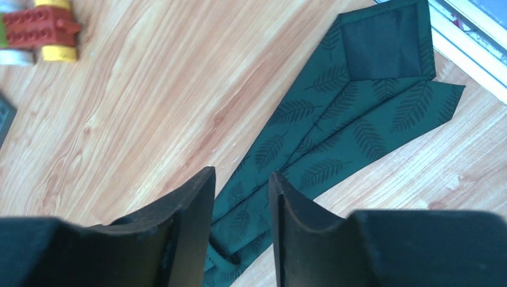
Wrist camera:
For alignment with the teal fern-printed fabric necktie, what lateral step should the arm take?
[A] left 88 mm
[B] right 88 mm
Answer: B
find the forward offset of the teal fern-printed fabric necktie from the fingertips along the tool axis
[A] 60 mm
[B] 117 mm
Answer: A
